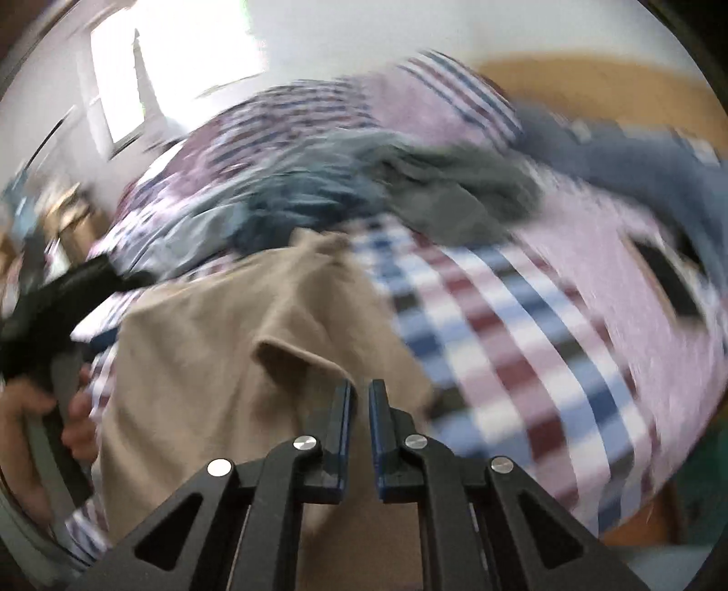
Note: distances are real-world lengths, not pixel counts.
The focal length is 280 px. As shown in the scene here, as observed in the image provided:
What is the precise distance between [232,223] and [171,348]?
0.277m

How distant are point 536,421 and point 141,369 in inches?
11.96

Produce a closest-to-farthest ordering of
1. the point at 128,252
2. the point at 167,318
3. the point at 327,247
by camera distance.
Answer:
the point at 167,318 < the point at 327,247 < the point at 128,252

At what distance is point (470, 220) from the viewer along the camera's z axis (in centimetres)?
28.8

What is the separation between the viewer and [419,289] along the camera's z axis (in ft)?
0.789

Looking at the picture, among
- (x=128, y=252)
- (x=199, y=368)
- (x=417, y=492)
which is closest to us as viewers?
(x=417, y=492)

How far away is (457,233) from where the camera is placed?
0.945ft

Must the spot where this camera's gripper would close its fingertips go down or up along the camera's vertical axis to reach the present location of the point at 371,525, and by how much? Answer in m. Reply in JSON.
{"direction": "down", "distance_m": 0.076}

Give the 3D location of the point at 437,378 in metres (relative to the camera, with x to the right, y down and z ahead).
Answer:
(0.051, 0.041, 0.174)

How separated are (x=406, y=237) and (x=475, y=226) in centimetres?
9.4

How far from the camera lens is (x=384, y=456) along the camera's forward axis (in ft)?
0.235

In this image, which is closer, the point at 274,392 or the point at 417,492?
the point at 417,492

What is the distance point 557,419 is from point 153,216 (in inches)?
38.09

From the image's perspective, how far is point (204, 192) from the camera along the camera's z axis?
0.666 m

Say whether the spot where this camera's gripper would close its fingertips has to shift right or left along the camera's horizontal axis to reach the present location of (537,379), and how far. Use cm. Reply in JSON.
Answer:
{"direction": "right", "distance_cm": 11.3}

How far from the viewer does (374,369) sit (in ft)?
0.574

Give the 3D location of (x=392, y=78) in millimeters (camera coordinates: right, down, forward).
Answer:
(116, -811, 696)

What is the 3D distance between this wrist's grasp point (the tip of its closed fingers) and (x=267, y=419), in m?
0.071

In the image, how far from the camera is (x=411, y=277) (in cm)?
25.6

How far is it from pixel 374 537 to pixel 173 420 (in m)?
0.161

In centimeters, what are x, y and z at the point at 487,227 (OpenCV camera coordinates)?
(14.6, -10.0, 28.2)

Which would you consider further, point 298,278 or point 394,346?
point 298,278

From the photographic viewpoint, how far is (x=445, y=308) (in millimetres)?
217

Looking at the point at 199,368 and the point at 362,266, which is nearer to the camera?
the point at 199,368

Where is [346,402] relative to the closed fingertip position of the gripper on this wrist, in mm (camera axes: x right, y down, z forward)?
(-6, -4, -29)

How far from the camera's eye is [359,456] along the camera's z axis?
14.0cm

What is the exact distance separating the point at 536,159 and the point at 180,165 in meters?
1.144
